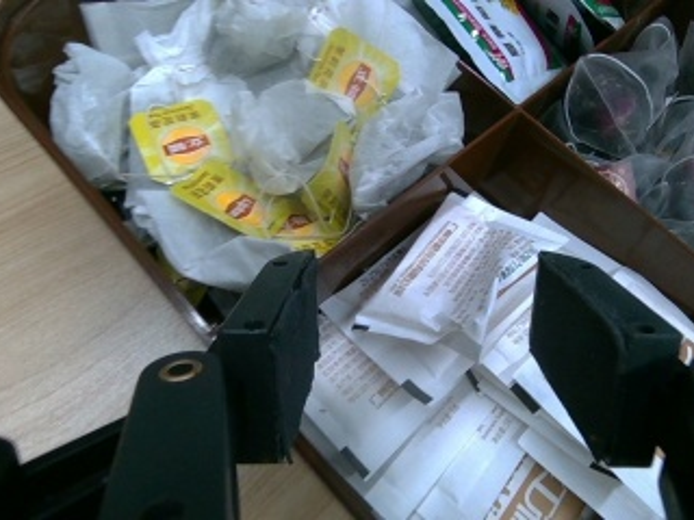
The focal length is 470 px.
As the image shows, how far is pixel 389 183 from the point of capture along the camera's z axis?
0.15m

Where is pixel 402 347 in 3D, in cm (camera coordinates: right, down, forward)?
(1.7, 2.7, 14.4)

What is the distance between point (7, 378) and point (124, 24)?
0.13 metres

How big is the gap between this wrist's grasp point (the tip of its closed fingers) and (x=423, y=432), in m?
0.06

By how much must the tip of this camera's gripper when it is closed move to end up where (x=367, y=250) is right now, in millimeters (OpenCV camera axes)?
(-11, -11, 42)

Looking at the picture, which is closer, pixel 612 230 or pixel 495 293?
pixel 495 293

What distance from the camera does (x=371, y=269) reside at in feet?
0.53

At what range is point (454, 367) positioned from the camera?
0.14 meters

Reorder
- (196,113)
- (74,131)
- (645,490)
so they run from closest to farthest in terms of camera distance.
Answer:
(645,490) < (74,131) < (196,113)

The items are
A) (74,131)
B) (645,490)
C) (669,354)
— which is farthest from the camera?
(74,131)

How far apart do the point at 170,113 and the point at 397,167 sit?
83 mm

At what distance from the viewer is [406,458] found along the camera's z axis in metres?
0.14

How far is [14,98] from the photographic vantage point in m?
0.14

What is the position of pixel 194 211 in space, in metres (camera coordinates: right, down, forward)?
(-0.044, -0.014, 0.140)

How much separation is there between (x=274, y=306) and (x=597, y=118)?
0.16 metres

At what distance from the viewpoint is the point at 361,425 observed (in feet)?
0.46

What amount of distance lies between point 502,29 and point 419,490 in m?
0.17

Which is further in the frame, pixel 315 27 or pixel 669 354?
pixel 315 27

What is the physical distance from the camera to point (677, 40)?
0.695 ft

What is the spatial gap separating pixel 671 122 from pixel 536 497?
156mm

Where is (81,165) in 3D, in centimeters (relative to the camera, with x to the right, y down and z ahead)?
(-8.0, -2.9, 14.8)

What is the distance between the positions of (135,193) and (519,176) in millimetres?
135

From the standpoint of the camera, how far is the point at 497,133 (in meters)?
0.16

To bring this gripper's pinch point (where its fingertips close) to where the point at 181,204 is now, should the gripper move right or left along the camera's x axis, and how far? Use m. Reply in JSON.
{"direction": "left", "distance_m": 0.065}

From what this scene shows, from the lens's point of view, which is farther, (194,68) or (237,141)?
(194,68)

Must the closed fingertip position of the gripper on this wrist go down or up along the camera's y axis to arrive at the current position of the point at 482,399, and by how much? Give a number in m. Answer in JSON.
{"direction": "down", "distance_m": 0.038}

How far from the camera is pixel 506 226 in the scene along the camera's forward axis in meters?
0.16
